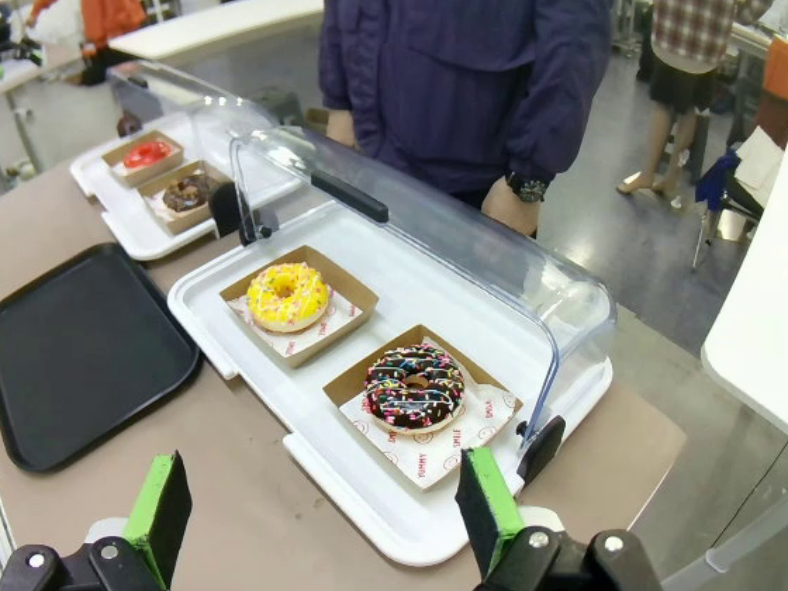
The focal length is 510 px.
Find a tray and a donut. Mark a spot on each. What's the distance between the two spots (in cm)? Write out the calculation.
Tray: at (83, 348), depth ≈ 57.6 cm
Donut: at (415, 383), depth ≈ 45.9 cm
Offset in the image plane ≈ 39.7 cm
Depth offset = 57.6 − 45.9 = 11.7 cm
Distance = √(offset in the image plane² + depth offset²) = √(39.7² + 11.7²) = 41.4 cm
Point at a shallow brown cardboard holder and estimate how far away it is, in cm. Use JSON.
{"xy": [344, 284], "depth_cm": 59.6}
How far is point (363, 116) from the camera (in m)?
0.809
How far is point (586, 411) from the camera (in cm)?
43.8
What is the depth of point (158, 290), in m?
0.627
